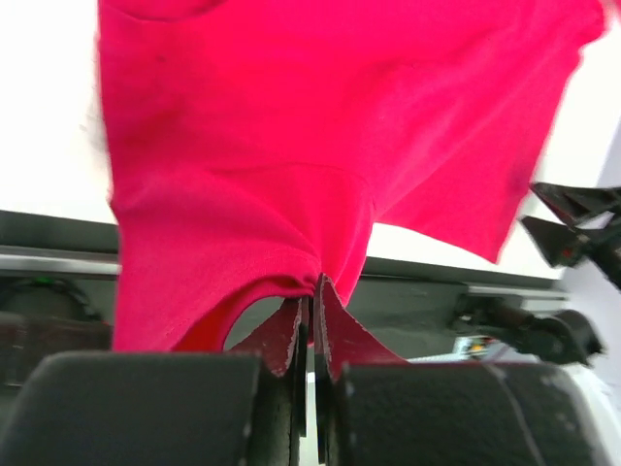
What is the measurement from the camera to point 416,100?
1.245 ft

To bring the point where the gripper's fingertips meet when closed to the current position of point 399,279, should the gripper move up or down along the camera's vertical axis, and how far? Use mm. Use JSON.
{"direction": "down", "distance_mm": 38}

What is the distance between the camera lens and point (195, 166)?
0.924 feet

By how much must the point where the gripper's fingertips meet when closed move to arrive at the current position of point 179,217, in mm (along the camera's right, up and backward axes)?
(-97, 31, -123)

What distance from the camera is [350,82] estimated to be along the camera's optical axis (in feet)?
1.10

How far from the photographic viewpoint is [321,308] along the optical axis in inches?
4.13

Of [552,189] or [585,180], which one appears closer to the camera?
[552,189]

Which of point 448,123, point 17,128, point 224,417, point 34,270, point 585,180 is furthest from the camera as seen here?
point 585,180

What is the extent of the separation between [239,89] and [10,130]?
150mm

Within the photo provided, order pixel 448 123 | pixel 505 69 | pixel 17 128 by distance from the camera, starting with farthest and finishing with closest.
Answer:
pixel 505 69 > pixel 448 123 > pixel 17 128

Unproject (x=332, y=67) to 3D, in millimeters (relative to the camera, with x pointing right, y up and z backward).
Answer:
(14, 143, -324)

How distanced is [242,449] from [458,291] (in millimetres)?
581

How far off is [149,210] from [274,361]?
0.23 metres

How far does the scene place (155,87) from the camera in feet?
0.86

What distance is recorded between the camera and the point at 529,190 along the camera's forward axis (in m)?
0.58

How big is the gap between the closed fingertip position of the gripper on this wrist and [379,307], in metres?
0.34

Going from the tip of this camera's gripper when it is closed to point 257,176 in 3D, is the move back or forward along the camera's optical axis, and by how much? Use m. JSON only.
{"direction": "forward", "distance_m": 0.151}

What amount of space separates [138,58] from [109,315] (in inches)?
7.36

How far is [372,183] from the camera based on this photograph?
37.4 centimetres

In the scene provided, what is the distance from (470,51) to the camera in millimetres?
408

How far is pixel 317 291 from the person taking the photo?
12.1 centimetres

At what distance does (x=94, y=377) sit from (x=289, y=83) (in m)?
0.31

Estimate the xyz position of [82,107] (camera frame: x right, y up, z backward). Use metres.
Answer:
(-0.155, 0.085, -0.251)

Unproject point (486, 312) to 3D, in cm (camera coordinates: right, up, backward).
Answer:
(27.2, -12.3, -60.1)

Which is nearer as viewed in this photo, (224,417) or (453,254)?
(224,417)

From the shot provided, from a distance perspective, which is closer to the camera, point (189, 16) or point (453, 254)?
point (189, 16)

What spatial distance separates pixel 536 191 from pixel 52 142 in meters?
0.53
